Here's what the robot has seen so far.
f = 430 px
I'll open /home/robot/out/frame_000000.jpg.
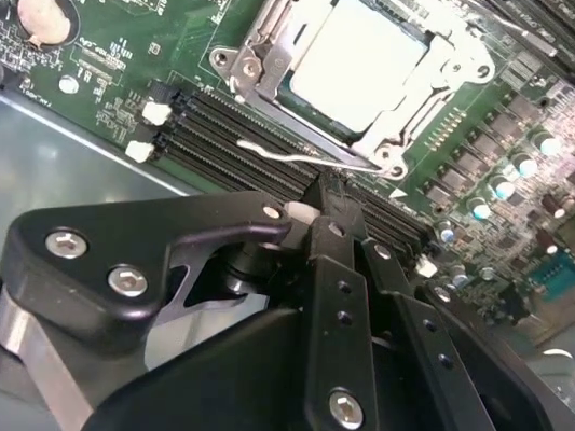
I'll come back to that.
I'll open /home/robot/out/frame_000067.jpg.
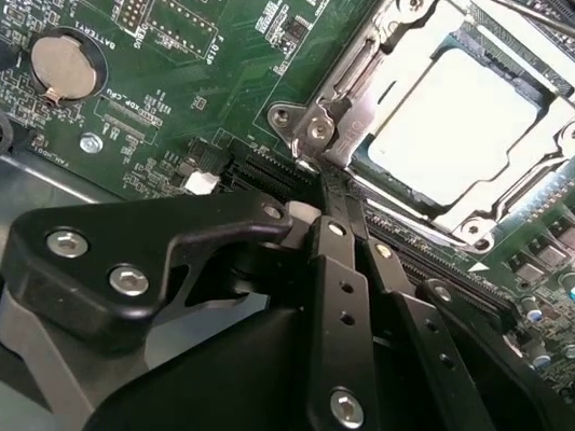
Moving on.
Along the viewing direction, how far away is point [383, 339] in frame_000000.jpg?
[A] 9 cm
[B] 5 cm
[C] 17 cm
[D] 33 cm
[A]
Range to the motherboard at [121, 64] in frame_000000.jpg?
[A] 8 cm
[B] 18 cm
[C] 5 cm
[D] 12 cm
[B]
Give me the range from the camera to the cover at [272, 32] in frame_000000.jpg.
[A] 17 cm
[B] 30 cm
[A]
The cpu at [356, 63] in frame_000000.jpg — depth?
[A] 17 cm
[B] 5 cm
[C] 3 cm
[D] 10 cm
[A]
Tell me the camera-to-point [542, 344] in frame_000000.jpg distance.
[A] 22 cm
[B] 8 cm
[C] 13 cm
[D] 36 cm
[A]
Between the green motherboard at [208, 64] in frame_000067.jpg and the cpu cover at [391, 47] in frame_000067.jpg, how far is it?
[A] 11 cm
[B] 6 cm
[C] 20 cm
[B]
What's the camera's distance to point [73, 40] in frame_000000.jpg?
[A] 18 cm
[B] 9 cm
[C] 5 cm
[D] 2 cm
[A]
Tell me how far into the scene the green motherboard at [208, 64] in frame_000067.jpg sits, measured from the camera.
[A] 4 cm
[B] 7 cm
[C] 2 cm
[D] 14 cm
[D]
